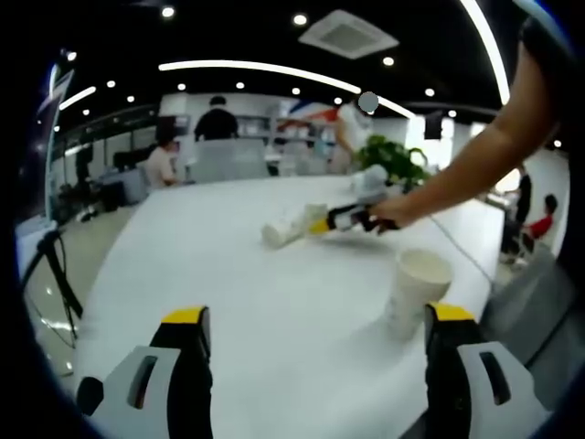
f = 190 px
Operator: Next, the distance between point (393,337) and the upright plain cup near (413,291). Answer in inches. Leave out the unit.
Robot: 3.5
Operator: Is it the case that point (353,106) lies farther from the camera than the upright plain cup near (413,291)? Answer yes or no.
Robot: Yes
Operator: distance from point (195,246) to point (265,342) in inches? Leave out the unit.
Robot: 11.3
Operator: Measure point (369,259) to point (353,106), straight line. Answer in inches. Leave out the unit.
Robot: 63.8
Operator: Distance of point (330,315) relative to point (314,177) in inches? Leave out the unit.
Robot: 44.6
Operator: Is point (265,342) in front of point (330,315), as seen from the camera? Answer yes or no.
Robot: Yes
